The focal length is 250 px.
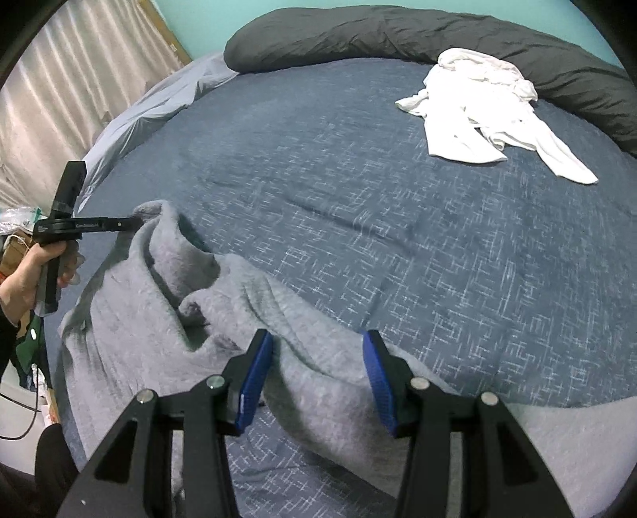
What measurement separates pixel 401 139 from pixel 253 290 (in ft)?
0.874

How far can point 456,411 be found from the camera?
0.062 metres

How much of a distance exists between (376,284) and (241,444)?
16.8 centimetres

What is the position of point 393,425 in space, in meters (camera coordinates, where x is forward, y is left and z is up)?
(0.064, -0.024, -0.047)

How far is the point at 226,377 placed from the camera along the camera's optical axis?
0.262ft

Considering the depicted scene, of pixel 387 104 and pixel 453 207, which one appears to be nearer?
pixel 453 207

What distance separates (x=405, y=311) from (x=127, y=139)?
1.040 m

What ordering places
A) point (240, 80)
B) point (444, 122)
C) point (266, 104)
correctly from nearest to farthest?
1. point (444, 122)
2. point (266, 104)
3. point (240, 80)

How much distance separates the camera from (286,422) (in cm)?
10.9

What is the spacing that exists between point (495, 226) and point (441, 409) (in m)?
0.196

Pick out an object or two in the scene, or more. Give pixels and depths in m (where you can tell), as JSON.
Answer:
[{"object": "long dark pillow", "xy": [398, 36]}, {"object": "white garment", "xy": [485, 107], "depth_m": 0.264}, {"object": "light grey sheet", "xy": [151, 116], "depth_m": 0.633}]

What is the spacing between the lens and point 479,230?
0.602 feet

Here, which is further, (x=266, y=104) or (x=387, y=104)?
(x=266, y=104)

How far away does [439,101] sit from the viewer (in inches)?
11.45

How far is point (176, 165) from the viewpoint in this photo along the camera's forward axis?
0.420m

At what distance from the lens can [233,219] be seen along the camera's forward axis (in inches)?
10.59

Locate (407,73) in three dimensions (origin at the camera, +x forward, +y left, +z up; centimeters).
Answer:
(39.9, -21.1, 47.2)

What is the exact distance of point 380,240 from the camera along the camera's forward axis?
8.08 inches
